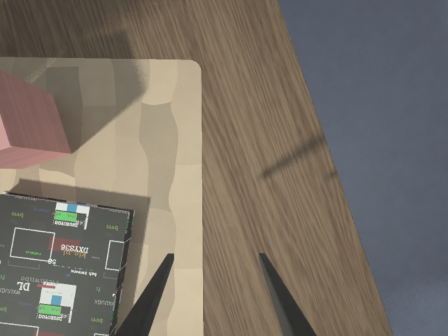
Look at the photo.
Q1. Which is farther away in this picture, the box near (29, 125) or the book near (61, 266)?
A) the book B) the box
A1. A)

Q2. Could you estimate how far the surface at (140, 244) is from the camera?
A) 22 cm B) 33 cm C) 15 cm D) 10 cm
A2. A)

Q3. I need the actual distance from the surface at (96, 87) to the box near (29, 125), not the on-screen one.
A) 22 cm B) 7 cm C) 37 cm D) 13 cm
A3. B)

Q4. i need the depth for the surface at (96, 87)
A) 22 cm B) 12 cm
A4. A)

Q5. Tell me how far into the scene the surface at (59, 118) sits, measured from the camera.
A) 37 cm B) 22 cm C) 13 cm
A5. B)

Q6. Find the depth of the surface at (134, 158).
A) 22 cm B) 74 cm C) 12 cm D) 41 cm
A6. A)

